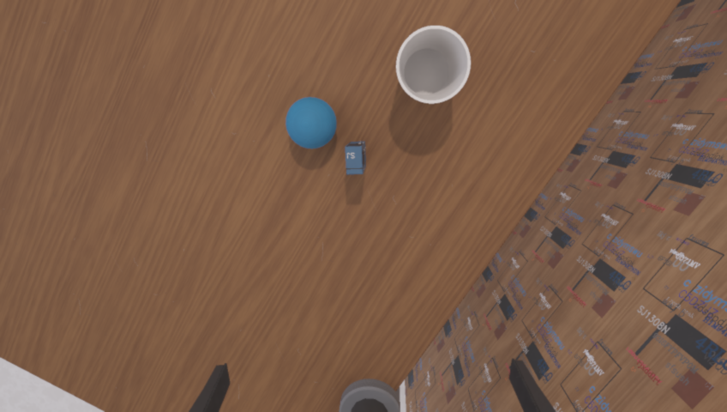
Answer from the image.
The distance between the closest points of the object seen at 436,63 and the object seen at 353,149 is 7.5 centimeters.
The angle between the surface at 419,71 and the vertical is 90°.
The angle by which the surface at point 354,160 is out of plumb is 90°.
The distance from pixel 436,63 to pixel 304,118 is 17.2 centimeters.
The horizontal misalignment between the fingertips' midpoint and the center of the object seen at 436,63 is 14.7 centimeters.
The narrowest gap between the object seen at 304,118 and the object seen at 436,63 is 8.6 centimeters.
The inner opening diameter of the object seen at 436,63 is 6.8 centimeters.
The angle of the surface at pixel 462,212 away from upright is 90°.
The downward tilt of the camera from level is 75°.
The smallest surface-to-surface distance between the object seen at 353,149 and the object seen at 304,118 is 2.0 centimeters.
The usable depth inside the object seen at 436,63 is 8.3 centimeters.
